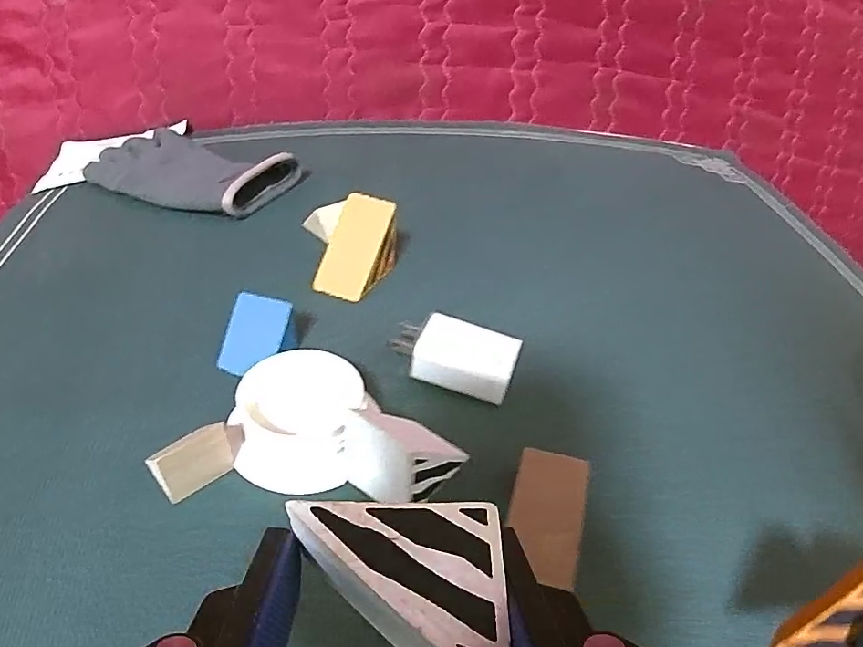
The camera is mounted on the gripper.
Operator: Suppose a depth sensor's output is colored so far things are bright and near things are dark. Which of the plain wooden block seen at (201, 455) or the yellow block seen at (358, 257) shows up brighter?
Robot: The yellow block.
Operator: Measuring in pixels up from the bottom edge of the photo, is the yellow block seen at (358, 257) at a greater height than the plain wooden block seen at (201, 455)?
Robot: Yes.
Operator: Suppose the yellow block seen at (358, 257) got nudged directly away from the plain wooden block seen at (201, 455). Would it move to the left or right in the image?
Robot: Right.
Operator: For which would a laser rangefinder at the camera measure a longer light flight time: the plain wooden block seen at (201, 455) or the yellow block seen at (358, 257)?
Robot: The yellow block.
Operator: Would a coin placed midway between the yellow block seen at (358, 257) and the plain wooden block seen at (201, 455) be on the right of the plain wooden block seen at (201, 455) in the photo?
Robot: Yes.
